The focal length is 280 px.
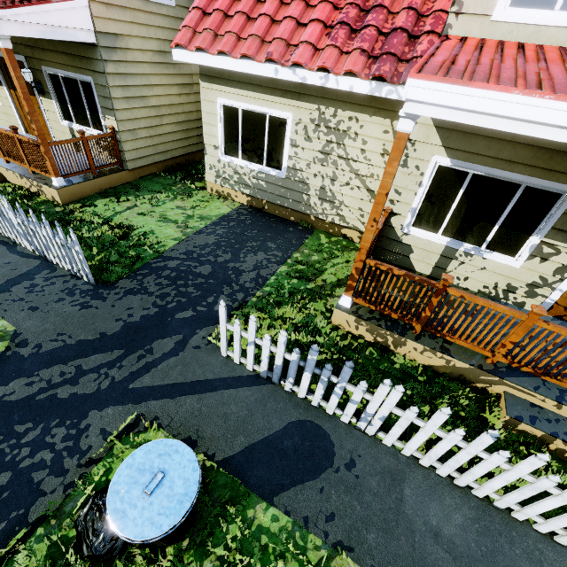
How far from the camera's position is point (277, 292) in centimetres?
538

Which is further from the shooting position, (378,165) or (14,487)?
(378,165)

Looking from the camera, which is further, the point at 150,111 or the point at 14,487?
the point at 150,111

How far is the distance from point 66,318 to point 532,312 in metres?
6.55

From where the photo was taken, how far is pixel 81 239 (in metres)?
6.04

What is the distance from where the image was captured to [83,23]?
6047 millimetres

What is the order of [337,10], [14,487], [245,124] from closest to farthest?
[14,487]
[337,10]
[245,124]

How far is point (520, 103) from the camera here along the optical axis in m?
2.41

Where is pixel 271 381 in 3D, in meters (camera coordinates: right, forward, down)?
(-0.17, 4.02, 1.39)

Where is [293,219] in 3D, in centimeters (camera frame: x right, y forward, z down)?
(27, 753, -171)

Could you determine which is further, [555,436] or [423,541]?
[555,436]

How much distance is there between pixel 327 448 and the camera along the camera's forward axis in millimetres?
3410

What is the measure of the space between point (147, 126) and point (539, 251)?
31.9ft

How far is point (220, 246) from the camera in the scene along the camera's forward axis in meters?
6.31

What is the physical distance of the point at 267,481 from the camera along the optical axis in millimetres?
3088

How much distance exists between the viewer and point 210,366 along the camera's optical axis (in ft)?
13.4

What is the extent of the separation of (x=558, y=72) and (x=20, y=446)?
22.2 ft

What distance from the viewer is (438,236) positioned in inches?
205

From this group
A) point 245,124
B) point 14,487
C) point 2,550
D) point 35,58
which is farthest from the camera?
point 35,58

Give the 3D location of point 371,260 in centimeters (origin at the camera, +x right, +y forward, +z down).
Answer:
(128, 411, -34)

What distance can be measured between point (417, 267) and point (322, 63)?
4124mm

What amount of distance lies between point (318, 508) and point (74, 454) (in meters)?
2.70

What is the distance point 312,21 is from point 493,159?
4038 millimetres
